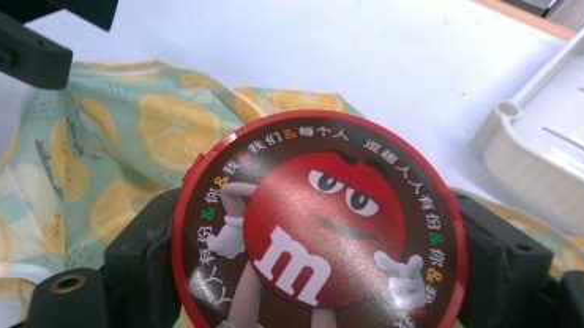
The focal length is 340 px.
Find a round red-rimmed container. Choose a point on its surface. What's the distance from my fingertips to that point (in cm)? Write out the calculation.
Where the fingertips would meet: at (305, 208), depth ≈ 11.2 cm
Round red-rimmed container: at (319, 253), depth ≈ 7.3 cm
Forward = object depth - fingertip depth = 7.3 - 11.2 = -3.9 cm
Right of the fingertips ≈ 0.0 cm
Down from the fingertips ≈ 0.7 cm
Total distance = √(forward² + right² + down²) = √((-3.9)² + 0.0² + 0.7²) = 4.0 cm
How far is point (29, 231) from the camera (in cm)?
14.3
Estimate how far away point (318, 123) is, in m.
0.086
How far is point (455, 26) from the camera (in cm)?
33.5
